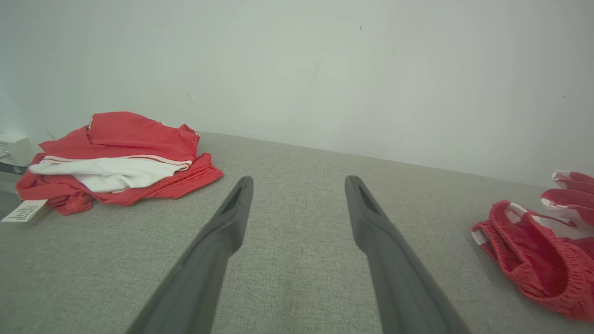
Compared with the surface at (387, 169), is the shorts at (537, 261) farther from the camera?
(1) No (2) Yes
Answer:
(1) No
How far do you reckon the shorts at (537, 261) is from the surface at (379, 123)?
(1) 26 cm (2) 46 cm
Answer:
(2) 46 cm
Estimate the camera's range to the surface at (393, 285).
(1) 6 cm (2) 4 cm
Answer:
(1) 6 cm
Estimate depth: the surface at (249, 28).
(1) 54 cm (2) 28 cm
Answer:
(1) 54 cm
depth from camera for the surface at (348, 244)
(1) 14 cm (2) 43 cm (3) 8 cm (4) 25 cm
Answer:
(4) 25 cm
Which is the more distant of the surface at (537, 206) and the surface at (223, 215)?
(1) the surface at (223, 215) (2) the surface at (537, 206)
Answer:
(2) the surface at (537, 206)
Work out how far the surface at (379, 123) is from the camera's viewpoint.
(1) 62 cm (2) 36 cm
Answer:
(1) 62 cm
